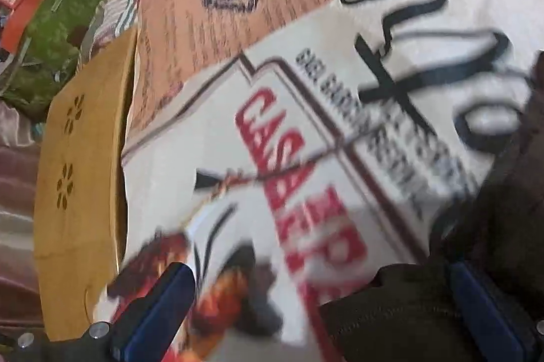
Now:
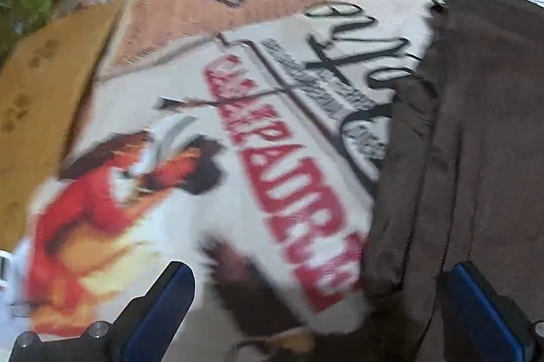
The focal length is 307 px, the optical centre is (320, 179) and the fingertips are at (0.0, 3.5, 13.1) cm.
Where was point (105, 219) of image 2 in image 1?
out of view
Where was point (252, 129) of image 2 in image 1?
[312, 237]
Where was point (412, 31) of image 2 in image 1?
[507, 15]
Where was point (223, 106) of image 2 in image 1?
[270, 187]
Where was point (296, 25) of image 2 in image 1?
[334, 21]
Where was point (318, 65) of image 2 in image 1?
[380, 95]
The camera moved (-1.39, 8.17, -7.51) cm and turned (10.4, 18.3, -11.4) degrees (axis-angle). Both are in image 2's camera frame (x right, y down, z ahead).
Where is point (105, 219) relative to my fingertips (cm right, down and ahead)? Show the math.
Same point in image 1: out of view, so can't triangulate
Depth by eye ~ 15.9 cm
Right of the camera ~ -13.6 cm
Down from the camera ~ 2.5 cm
From the fingertips = (right, down, depth) - fingertips = (-13.6, 2.5, 15.9) - (0.0, 3.5, 13.1) = (-13.6, -1.0, 2.8) cm
Between the fingers? no
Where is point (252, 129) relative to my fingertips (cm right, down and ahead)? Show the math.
Same point in image 1: (312, 237)
Lens distortion: small
Corrected for the turn = (312, 237) rotated by (-10.4, -18.3, 11.4) degrees = (187, 290)
Disparity in y = 290 - 129 = 161 px
Pixels from centre = 290 - 179 = 111 px
Depth = (focal length * move down - pixels from centre * move ahead) / disparity = (307 * 8.17 - 111 * (-7.51)) / 161 = (2508.19 - (-833.61)) / 161 = 3341.8 / 161 = 20.8 cm
Right of the camera ~ -4.7 cm
Down from the camera ~ -3.5 cm
From the fingertips = (right, down, depth) - fingertips = (-4.7, -3.5, 20.8) - (0.0, 3.5, 13.1) = (-4.7, -7.0, 7.7) cm
Between the fingers? no
